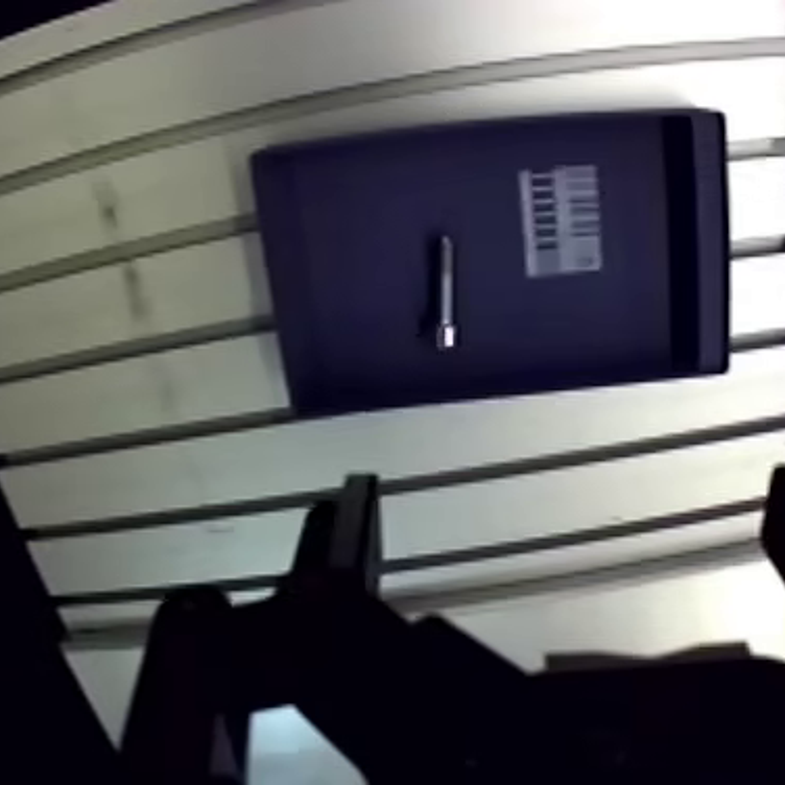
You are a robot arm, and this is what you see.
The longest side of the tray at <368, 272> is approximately 20.8 cm.
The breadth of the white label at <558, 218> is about 3.6 cm.
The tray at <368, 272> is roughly 12.9 cm across.
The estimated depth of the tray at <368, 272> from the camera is 37.2 cm.
